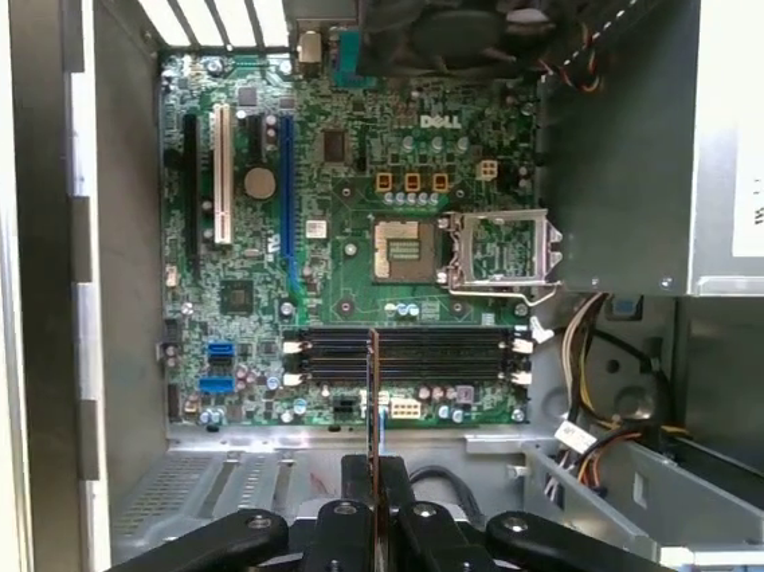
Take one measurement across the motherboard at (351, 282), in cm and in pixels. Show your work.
Actual size: about 24.5 cm
Endpoints: (351, 32), (351, 423)
Size in the image = 423 - 32 = 391 px
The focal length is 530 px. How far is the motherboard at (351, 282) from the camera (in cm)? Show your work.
Depth = focal length * actual size / size in the image = 530 * 24.5 / 391 = 33.2 cm
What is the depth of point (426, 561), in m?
0.09
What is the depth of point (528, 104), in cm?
34.5
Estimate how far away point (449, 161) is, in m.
0.35
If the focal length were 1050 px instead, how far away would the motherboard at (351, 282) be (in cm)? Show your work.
Depth = focal length * actual size / size in the image = 1050 * 24.5 / 391 = 65.8 cm
